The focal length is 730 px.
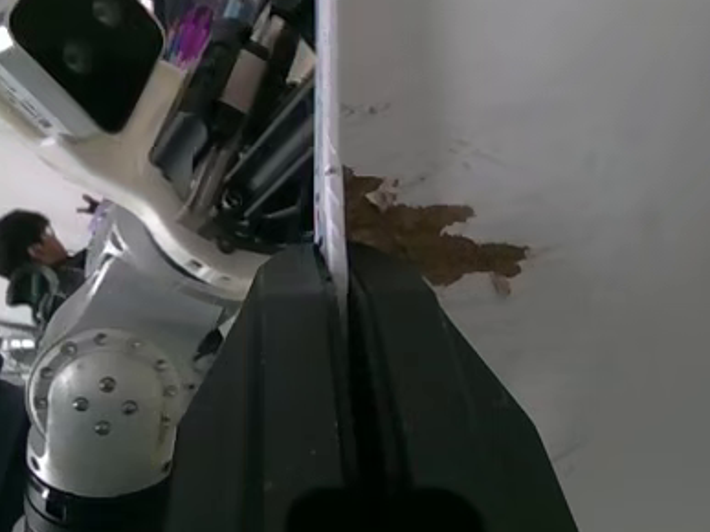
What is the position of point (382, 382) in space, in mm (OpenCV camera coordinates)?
(2, 11, 70)

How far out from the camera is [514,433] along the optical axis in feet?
0.223

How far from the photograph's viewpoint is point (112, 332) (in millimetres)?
242

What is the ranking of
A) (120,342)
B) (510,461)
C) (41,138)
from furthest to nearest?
(120,342) → (41,138) → (510,461)

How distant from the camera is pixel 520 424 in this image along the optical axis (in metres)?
0.069

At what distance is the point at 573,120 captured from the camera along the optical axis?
0.395ft

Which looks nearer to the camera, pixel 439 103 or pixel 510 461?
pixel 510 461

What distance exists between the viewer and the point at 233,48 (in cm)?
17.6

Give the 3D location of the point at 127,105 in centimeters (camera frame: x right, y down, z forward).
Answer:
(-5.6, -3.9, 17.0)

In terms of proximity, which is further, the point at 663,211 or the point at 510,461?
the point at 663,211

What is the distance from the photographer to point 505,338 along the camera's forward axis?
123mm

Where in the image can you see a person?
[24,252]

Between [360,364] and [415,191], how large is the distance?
47mm

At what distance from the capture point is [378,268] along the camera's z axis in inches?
3.25

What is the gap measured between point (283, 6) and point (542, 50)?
3.26 inches

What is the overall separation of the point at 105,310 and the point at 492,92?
16.9 centimetres

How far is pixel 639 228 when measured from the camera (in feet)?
0.407

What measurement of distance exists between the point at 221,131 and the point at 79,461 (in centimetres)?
13.7

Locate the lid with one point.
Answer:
(602,39)
